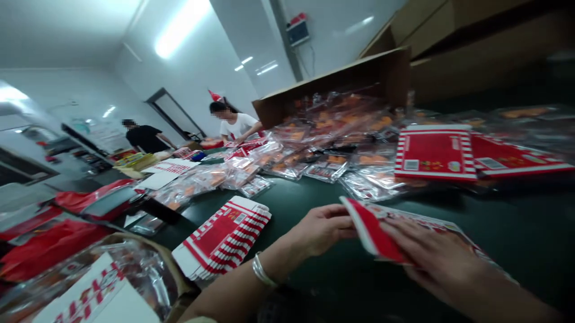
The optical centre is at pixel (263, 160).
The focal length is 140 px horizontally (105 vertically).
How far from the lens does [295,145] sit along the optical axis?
28.75 inches

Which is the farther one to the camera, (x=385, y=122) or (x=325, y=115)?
(x=325, y=115)

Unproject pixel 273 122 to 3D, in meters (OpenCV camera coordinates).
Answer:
(0.066, -0.328, 0.918)

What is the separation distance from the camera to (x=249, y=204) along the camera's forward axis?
0.484 m

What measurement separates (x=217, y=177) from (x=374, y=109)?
0.932 meters

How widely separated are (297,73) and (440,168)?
70.40 inches

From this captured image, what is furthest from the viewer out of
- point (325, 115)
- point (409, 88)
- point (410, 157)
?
point (325, 115)

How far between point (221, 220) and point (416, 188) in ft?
1.907

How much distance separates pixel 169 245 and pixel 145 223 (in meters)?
0.201

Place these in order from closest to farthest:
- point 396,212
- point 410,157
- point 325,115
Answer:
point 396,212 → point 410,157 → point 325,115

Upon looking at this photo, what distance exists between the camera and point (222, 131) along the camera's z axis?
1833 millimetres

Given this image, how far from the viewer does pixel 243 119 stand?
1577 millimetres

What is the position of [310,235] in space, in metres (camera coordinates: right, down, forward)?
(0.069, 0.148, 0.210)

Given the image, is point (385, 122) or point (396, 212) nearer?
point (396, 212)

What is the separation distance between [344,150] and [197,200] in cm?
87.5

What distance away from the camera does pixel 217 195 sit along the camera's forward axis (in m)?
0.766

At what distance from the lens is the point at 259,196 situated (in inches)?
23.48

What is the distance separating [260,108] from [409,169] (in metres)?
0.727

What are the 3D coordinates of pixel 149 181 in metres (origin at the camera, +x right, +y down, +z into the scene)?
(-0.999, 0.245, 1.239)

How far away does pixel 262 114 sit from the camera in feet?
2.695

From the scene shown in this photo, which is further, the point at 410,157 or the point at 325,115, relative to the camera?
the point at 325,115

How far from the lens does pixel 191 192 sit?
80.0 cm

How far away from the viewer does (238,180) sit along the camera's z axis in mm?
718
